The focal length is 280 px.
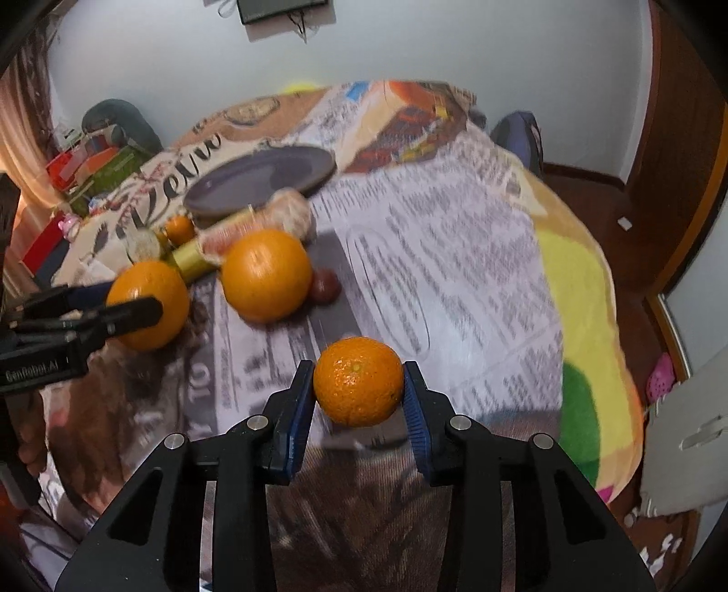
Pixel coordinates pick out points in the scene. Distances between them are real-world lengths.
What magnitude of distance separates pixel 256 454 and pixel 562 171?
78.69 inches

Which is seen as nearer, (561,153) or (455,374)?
(455,374)

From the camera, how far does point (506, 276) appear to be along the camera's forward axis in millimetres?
186

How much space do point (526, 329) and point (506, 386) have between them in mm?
40

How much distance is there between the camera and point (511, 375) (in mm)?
142

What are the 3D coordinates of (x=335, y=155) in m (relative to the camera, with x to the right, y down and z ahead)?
(-0.026, -0.190, 0.332)

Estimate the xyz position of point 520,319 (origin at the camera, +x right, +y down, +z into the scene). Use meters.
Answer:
(0.106, 0.012, 0.158)

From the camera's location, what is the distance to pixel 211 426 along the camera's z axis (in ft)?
0.452

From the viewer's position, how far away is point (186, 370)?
164 millimetres

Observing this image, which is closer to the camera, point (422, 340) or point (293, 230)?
point (422, 340)

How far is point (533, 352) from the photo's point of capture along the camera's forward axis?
14.5 centimetres

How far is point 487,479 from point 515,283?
164 millimetres

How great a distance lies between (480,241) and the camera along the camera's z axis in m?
0.212

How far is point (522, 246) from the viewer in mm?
204

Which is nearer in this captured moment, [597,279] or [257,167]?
[597,279]

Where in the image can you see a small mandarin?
(360, 380)

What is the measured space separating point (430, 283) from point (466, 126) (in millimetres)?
372

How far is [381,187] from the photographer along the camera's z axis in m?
0.273
